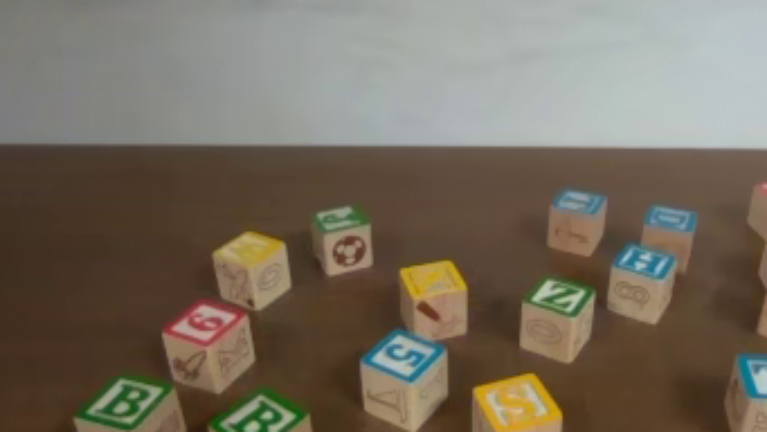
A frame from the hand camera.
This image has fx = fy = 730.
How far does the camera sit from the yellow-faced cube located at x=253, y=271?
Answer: approx. 16.1in
